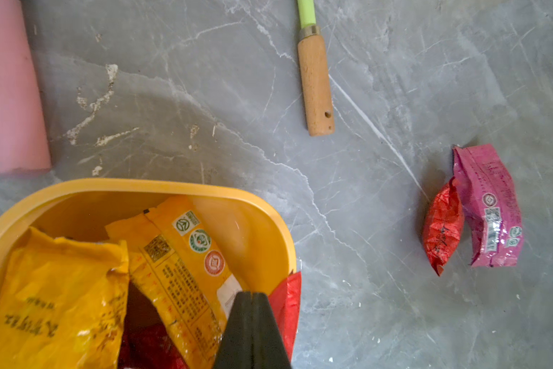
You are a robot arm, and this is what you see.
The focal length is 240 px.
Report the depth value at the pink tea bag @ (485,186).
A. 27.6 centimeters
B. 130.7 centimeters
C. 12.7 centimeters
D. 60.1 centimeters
A.
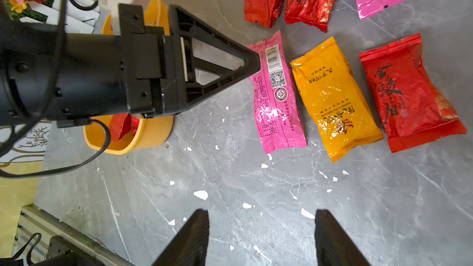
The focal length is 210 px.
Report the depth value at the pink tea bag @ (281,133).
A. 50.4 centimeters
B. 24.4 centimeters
B.
